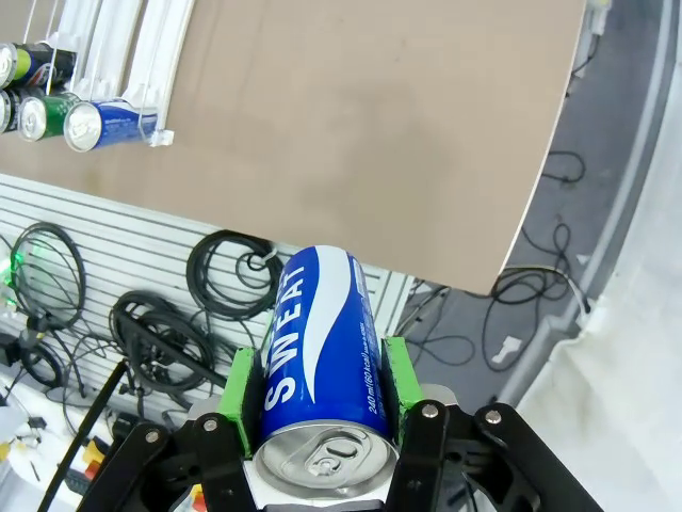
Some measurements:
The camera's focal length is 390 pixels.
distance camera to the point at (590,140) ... 129 cm
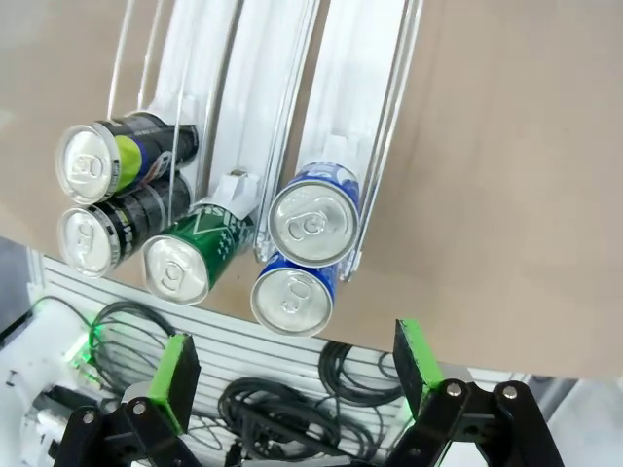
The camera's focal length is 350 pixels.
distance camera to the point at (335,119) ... 30 cm
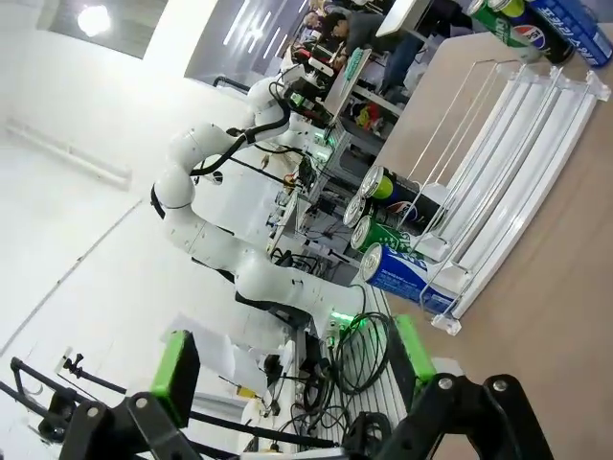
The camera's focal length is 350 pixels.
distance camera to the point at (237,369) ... 102 cm
